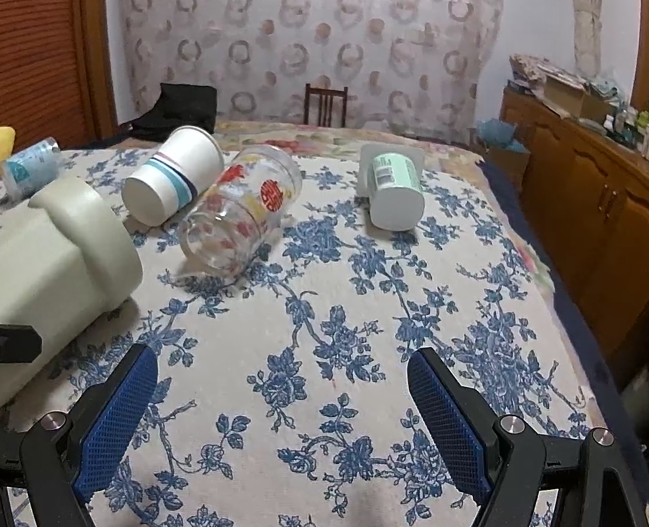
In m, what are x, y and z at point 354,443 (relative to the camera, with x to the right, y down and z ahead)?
(0.016, 0.086, 0.155)

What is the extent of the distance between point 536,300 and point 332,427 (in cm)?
18.8

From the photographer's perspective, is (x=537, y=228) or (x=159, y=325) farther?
(x=537, y=228)

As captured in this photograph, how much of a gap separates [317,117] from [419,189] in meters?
1.876

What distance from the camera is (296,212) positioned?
0.317m

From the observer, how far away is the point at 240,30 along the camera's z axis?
1.669 meters

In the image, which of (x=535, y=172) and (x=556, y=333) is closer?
(x=556, y=333)

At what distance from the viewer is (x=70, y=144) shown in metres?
1.005

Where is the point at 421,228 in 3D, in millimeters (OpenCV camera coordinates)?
(88, -31, 312)

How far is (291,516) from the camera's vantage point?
0.124 metres

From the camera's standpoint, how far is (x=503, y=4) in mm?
1451

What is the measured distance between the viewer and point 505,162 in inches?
61.99

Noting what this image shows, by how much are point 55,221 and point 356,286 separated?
7.55 inches

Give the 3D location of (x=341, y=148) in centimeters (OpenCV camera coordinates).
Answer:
(6.3, -40.1, 120.7)

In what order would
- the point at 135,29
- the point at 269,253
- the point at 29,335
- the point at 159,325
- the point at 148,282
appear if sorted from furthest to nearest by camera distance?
the point at 135,29
the point at 269,253
the point at 148,282
the point at 159,325
the point at 29,335

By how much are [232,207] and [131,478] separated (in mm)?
169

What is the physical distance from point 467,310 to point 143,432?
212mm

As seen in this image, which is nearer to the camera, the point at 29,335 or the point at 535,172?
the point at 29,335

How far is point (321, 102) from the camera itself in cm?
192.2

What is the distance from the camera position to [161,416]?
153 mm

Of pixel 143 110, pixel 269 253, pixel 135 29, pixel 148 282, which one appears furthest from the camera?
pixel 143 110

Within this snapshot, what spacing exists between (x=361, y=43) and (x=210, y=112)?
1.078 meters

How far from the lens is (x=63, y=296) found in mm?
145
